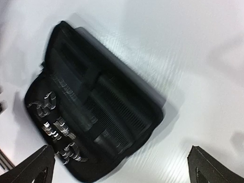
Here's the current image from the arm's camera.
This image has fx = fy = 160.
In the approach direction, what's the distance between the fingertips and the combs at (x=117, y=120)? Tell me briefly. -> 10 centimetres.
